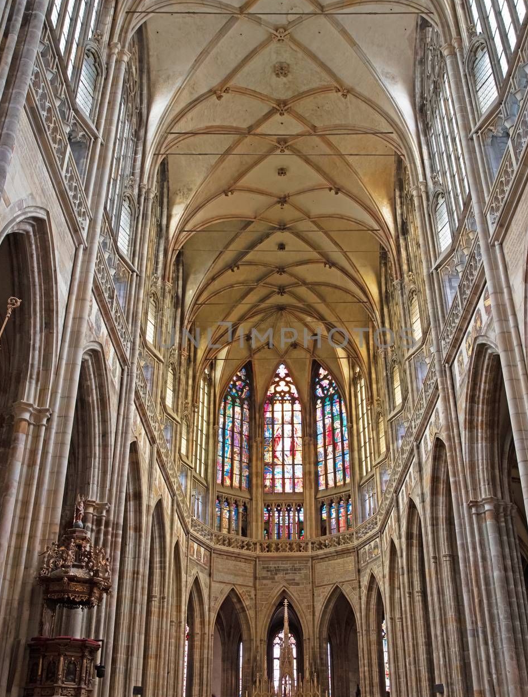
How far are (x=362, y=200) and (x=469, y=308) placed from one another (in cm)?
1126

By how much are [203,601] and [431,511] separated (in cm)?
1313

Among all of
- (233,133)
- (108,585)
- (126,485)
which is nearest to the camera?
(108,585)

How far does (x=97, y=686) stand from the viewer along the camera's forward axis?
16785 millimetres

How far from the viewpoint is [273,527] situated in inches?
1403

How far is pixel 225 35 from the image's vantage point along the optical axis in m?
23.0

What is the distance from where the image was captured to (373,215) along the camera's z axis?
91.3 ft

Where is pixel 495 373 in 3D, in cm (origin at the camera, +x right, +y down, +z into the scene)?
(483, 52, 1699)

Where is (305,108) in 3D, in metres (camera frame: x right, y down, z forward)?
(1.32, -7.54, 25.67)

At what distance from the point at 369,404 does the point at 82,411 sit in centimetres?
1823

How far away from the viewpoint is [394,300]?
2912 cm

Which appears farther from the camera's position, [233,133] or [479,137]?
[233,133]

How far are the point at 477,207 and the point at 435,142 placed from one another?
6899 millimetres

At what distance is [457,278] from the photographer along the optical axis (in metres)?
19.6

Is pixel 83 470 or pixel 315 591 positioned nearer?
pixel 83 470

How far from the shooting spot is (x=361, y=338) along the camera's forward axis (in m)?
34.7

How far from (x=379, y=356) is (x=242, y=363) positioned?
799 cm

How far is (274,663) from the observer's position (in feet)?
112

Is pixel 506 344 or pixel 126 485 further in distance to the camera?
pixel 126 485

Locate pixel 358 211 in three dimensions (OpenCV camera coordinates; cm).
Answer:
(333, -482, 2880)

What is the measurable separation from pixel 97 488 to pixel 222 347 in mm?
18258

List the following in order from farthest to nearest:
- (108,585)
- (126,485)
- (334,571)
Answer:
1. (334,571)
2. (126,485)
3. (108,585)

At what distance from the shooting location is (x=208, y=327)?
35.3m
